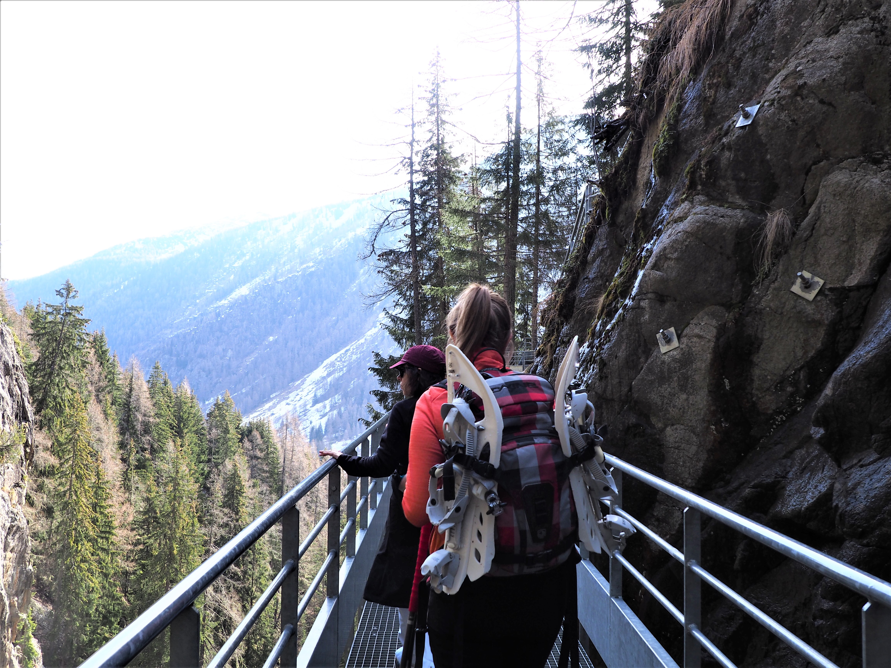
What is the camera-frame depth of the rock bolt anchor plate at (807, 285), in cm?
497.7
